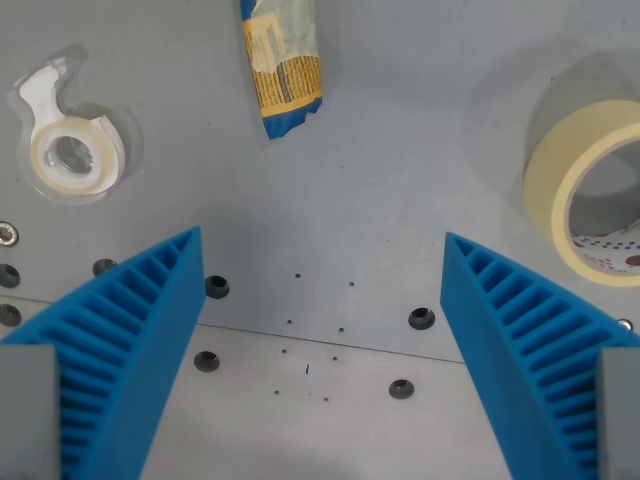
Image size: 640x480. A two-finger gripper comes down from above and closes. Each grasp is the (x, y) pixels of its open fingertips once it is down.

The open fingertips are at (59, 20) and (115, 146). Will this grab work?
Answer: No

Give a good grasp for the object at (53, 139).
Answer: [[36, 107], [126, 201]]

